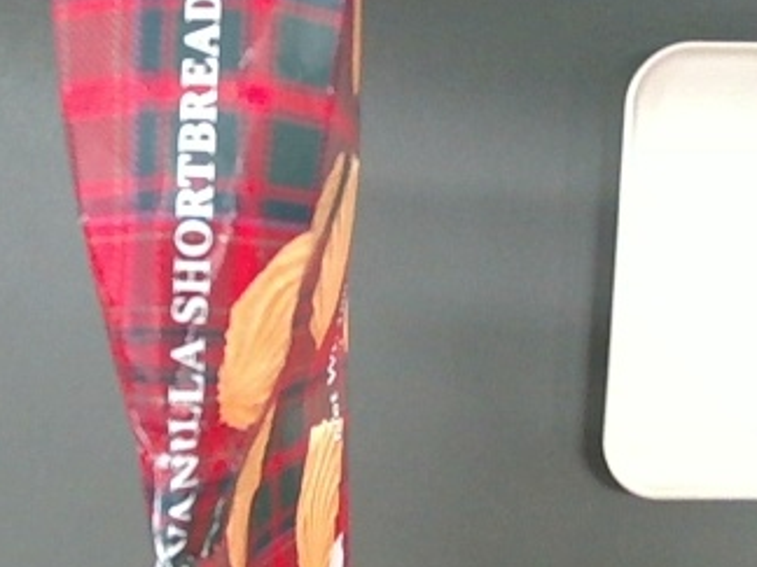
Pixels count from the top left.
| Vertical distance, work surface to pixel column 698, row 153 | 0.0 cm |
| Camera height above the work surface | 53.1 cm |
